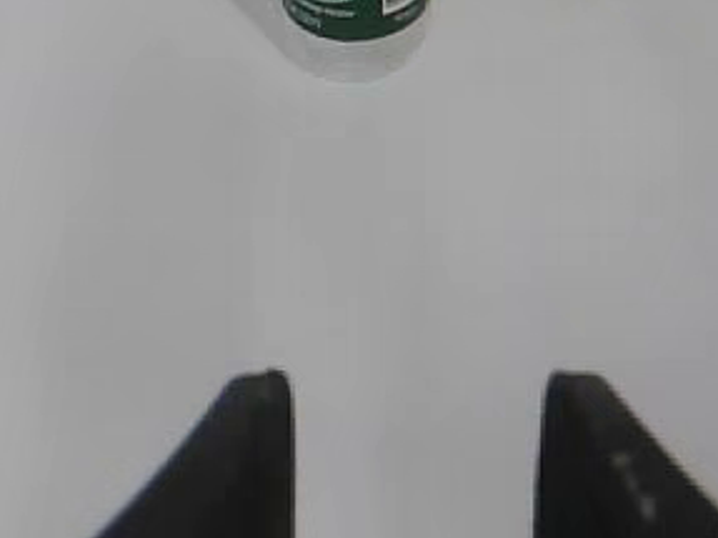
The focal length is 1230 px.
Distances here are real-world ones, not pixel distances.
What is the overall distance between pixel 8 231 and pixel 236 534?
353 mm

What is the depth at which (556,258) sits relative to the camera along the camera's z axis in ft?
1.37

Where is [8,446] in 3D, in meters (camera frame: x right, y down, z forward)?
(-0.105, 0.052, 0.380)

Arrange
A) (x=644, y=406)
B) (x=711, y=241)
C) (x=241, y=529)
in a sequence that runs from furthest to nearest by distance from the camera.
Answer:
1. (x=711, y=241)
2. (x=644, y=406)
3. (x=241, y=529)

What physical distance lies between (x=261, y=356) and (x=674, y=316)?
134mm

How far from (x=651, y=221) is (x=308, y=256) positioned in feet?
0.39

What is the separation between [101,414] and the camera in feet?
1.27

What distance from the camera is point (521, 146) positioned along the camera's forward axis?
0.45 metres

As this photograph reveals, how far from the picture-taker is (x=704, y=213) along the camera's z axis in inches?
16.83

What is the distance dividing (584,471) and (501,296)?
12.25 inches

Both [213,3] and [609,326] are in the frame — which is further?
[213,3]

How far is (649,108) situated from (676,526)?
384 mm

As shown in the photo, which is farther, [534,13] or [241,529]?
[534,13]

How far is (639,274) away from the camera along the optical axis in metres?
0.41

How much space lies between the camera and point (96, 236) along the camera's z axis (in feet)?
1.39

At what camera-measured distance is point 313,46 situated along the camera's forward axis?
0.45 metres

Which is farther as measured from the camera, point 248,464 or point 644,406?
point 644,406

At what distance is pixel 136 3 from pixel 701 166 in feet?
0.76

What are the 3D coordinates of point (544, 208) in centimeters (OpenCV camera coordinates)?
(6.5, -2.1, 42.9)

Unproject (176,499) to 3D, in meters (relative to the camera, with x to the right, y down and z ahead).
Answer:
(-0.014, 0.017, 0.095)

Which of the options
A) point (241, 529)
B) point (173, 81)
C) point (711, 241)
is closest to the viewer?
point (241, 529)

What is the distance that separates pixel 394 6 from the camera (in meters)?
0.43

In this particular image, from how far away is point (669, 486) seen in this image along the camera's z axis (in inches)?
3.79
